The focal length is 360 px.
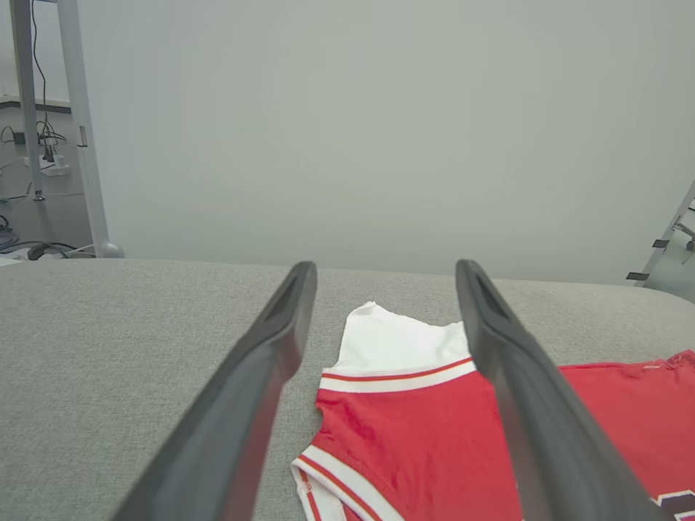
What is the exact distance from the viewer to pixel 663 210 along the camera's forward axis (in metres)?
0.71

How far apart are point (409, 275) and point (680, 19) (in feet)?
2.11

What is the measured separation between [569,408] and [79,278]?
47.2 centimetres

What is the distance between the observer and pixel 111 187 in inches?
25.01

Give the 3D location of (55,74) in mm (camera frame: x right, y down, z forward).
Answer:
(-1977, -1262, 2373)

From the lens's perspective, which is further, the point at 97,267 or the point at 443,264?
the point at 443,264

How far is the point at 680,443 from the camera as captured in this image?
283mm

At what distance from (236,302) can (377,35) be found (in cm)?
44.7

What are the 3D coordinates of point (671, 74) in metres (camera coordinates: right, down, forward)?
(0.585, -0.336, 0.565)

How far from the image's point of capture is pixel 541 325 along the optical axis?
412 mm

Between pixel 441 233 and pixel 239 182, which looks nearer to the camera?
pixel 239 182

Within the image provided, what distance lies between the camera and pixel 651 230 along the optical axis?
73.8 centimetres

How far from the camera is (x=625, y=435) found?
0.933 ft

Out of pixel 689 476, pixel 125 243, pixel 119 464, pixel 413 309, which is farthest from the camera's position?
pixel 125 243

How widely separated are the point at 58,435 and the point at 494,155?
2.237 feet

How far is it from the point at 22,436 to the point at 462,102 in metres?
0.66

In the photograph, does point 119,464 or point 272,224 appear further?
point 272,224

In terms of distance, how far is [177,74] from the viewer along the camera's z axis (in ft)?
1.78

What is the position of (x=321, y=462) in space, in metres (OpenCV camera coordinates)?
(-0.017, 0.132, 0.234)

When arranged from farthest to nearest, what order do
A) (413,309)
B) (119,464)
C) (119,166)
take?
(119,166) → (413,309) → (119,464)

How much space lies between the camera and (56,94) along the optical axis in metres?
2.48

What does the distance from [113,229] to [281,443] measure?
60.9 cm

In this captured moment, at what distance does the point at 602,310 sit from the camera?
47.7cm
